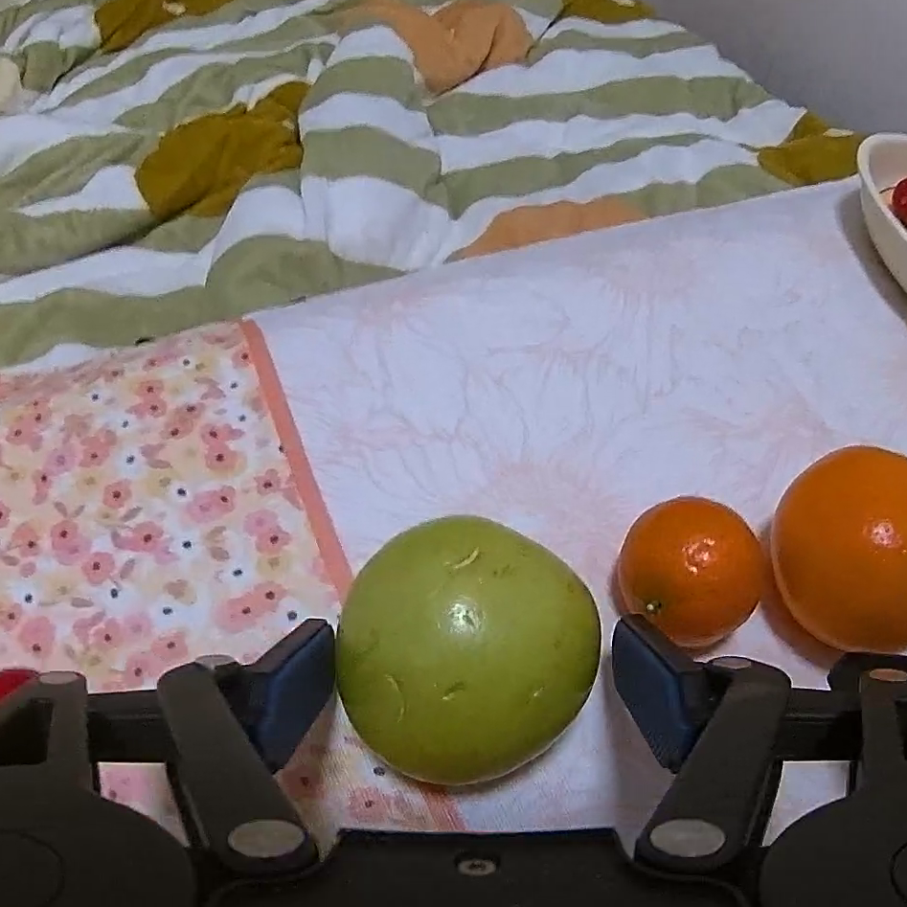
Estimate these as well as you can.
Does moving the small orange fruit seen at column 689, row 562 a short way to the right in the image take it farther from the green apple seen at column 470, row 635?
yes
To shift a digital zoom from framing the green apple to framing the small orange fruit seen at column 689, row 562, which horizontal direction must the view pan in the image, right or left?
right
